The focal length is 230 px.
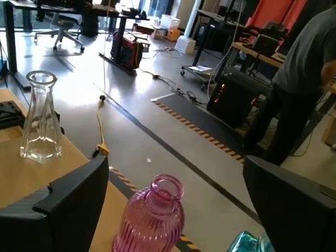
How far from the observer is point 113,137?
196.7cm

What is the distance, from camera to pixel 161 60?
3963 mm

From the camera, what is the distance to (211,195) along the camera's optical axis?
5.837ft

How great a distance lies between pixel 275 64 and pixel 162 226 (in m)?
2.666

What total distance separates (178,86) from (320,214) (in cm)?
325.9

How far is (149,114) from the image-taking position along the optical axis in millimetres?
2435

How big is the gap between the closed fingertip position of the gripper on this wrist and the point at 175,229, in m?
0.130

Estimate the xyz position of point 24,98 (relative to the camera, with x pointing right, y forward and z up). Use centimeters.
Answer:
(-129.7, 197.5, 24.4)

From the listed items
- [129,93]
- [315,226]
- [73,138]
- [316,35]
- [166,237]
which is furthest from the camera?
[129,93]

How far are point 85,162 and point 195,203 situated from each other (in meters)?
1.439

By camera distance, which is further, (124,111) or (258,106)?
(258,106)

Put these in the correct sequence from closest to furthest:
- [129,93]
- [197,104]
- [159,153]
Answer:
[159,153] < [129,93] < [197,104]

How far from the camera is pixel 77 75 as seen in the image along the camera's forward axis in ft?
8.695

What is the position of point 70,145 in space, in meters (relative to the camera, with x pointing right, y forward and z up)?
(-0.163, 0.373, -0.034)

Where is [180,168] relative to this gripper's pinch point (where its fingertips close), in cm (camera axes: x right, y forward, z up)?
(10.1, 180.8, -33.7)

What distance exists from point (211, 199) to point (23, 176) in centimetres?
161.5

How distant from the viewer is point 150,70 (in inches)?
136.44

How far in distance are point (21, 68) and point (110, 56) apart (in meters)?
1.274

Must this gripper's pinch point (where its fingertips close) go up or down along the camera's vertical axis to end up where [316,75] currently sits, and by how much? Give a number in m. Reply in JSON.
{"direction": "up", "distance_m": 0.363}

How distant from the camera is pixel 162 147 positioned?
2.063 meters

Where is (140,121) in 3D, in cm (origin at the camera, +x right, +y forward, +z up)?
(-27.4, 227.6, 3.9)

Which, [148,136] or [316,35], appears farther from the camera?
[148,136]

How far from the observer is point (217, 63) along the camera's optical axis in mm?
4255

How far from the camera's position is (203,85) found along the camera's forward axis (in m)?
3.601

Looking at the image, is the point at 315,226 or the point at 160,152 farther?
the point at 160,152

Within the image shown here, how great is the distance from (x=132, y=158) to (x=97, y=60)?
1913 millimetres

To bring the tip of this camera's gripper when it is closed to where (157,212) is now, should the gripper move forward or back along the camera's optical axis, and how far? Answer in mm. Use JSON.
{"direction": "forward", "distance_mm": 89}
